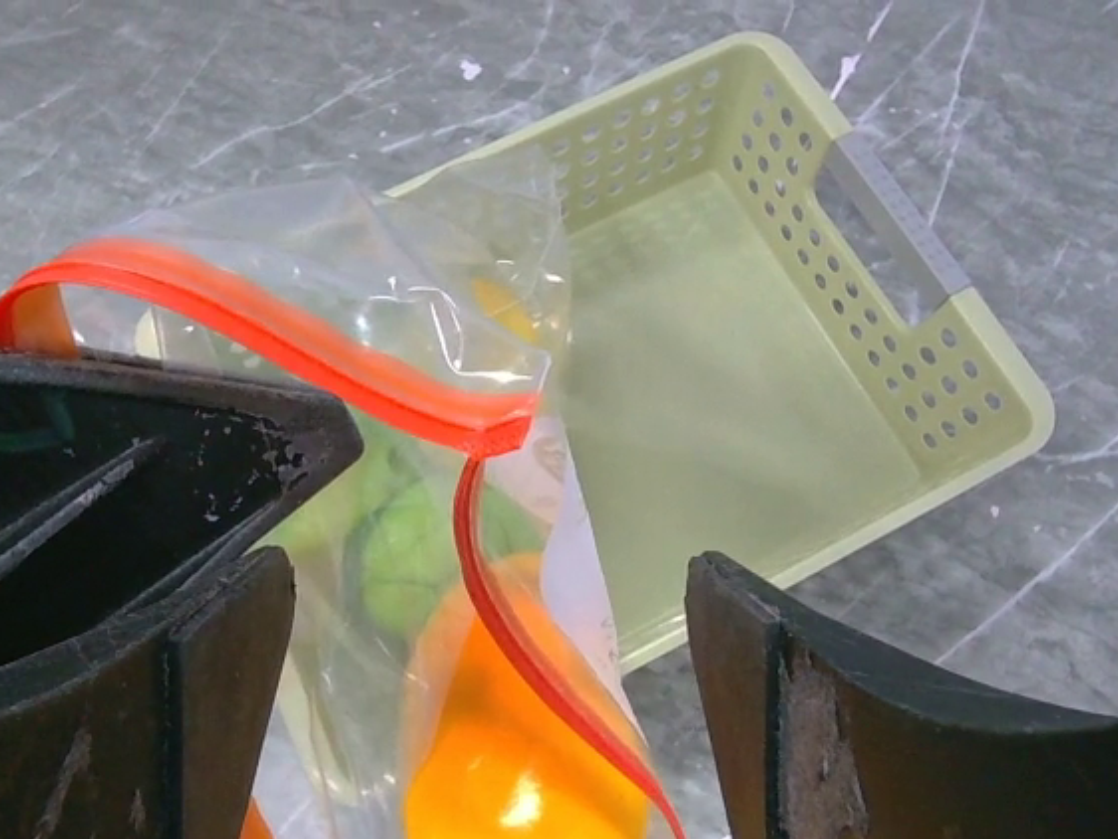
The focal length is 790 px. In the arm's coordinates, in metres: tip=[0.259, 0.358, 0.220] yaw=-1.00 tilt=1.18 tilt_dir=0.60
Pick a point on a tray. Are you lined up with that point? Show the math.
Tray: at (762, 412)
Where the gripper would land, going straight down: (543, 643)
Error right in the picture ≈ 0.105 m
Error up in the picture ≈ 0.107 m
Picture right, in the arm's axes = (cos(yaw), sin(yaw)) = (cos(-1.00), sin(-1.00)) = (0.540, -0.841)
Picture up, in the arm's axes = (-sin(yaw), cos(yaw)) = (0.841, 0.540)
Move = error right × picture right + error up × picture up = 0.105 × (0.540, -0.841) + 0.107 × (0.841, 0.540) = (0.147, -0.031) m
Goal = tip + move = (0.259, 0.358) + (0.147, -0.031) = (0.406, 0.327) m
Distance to move = √(0.147² + (-0.031)²) = 0.150 m
Lined up (within 0.02 m)? 0.150 ≥ 0.02, so no
